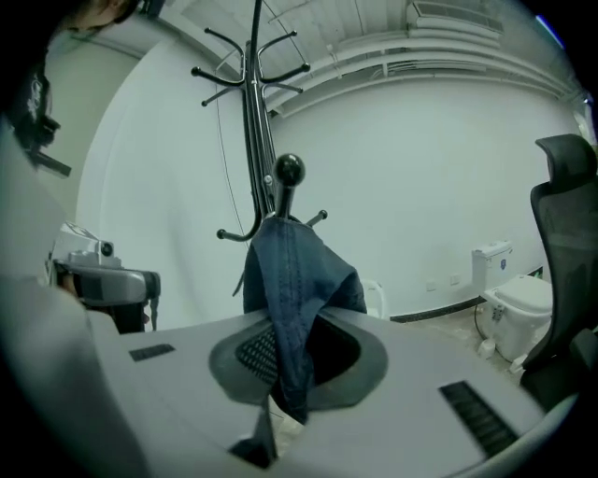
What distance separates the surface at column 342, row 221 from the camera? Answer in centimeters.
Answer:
132.0
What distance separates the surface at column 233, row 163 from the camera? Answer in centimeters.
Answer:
89.1
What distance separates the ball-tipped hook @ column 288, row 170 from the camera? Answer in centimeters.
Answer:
9.2
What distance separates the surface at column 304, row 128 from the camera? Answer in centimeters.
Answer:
141.6
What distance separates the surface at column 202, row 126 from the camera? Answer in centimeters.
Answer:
66.8
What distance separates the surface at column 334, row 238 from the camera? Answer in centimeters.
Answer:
135.8
